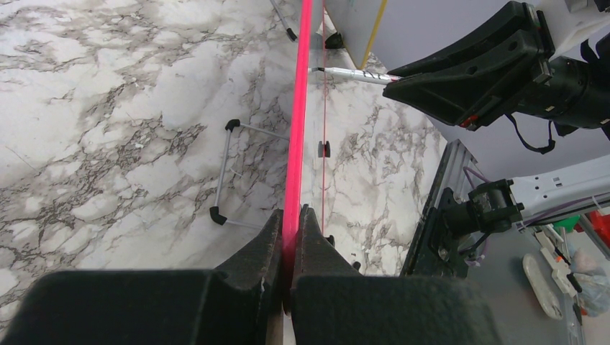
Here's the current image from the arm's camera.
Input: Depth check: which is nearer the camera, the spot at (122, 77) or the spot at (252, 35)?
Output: The spot at (122, 77).
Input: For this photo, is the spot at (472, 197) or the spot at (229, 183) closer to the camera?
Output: The spot at (229, 183).
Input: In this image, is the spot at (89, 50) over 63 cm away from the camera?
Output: No.
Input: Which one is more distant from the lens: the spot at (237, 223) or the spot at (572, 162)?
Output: The spot at (572, 162).
